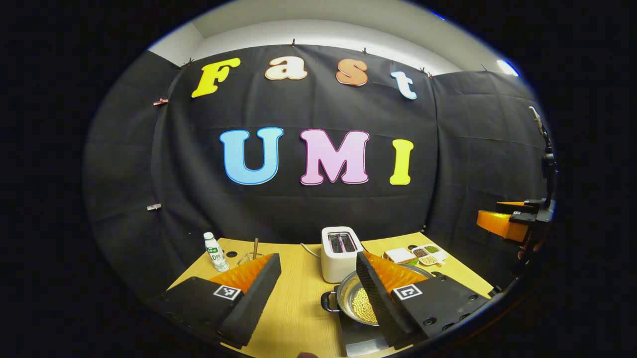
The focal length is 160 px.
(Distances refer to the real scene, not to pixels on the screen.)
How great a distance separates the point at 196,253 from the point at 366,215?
1.109 meters

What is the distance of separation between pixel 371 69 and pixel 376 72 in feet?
0.135

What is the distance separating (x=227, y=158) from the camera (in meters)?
0.735

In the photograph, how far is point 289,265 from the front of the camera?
0.573 m

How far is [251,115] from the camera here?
716mm

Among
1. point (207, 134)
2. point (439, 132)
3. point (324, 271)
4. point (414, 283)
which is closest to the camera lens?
point (414, 283)

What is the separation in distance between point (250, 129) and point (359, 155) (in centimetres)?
59.0

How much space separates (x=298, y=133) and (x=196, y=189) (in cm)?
68.3

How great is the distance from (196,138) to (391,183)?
1.160 meters

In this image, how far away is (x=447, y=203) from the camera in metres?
0.780

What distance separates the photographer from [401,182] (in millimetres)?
850

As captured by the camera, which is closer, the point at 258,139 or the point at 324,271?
the point at 324,271

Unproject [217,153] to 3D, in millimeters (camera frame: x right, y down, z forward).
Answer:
(-537, -171, 722)

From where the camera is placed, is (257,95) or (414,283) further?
(257,95)

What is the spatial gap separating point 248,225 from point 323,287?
0.564m

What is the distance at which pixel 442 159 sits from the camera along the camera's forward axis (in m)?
0.829

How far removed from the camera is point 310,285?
452 millimetres

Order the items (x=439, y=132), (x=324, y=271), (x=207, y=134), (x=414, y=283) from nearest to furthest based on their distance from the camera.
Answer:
1. (x=414, y=283)
2. (x=324, y=271)
3. (x=207, y=134)
4. (x=439, y=132)

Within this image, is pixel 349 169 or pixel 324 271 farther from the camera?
pixel 349 169

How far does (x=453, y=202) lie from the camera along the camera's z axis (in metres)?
0.732

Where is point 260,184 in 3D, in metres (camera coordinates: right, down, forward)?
(-0.291, 0.016, 0.781)

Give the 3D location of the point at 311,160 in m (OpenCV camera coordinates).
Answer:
(-0.027, -0.122, 0.785)

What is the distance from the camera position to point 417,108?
0.791 metres
